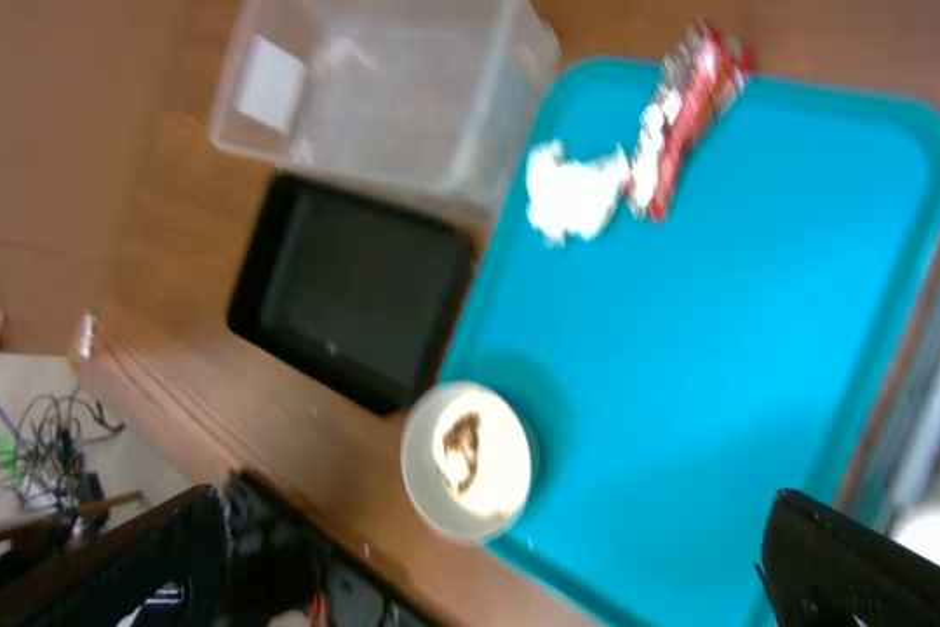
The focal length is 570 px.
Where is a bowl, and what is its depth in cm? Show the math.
Pixel: (465, 399)
Edge pixels: (461, 541), (473, 384)
Span in the image = √((473 - 461)² + (541 - 384)²) = 157 px
True span ≈ 12.9 cm
Distance = focal length · true span / span in the image = 570 · 12.9 / 157 = 46.8 cm
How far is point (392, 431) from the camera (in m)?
0.540
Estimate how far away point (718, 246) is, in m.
0.416
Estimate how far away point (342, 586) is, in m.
0.515
